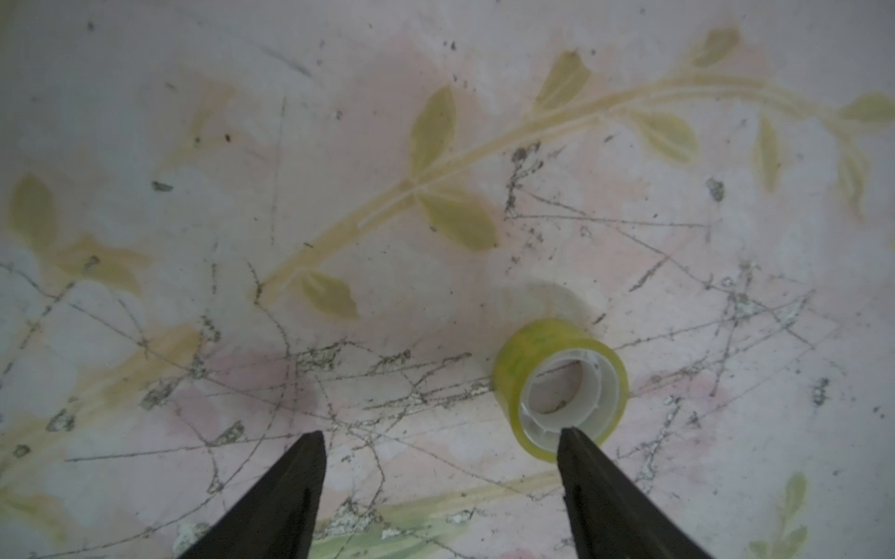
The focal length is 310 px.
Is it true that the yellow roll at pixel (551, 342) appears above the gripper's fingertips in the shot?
Yep
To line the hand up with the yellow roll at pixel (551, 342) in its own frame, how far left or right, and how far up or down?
3.6 cm right; 2.2 cm up
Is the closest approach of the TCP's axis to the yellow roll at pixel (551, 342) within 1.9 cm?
Nope
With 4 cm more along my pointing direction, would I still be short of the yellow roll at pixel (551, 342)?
Nope
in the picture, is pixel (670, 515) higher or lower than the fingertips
Lower
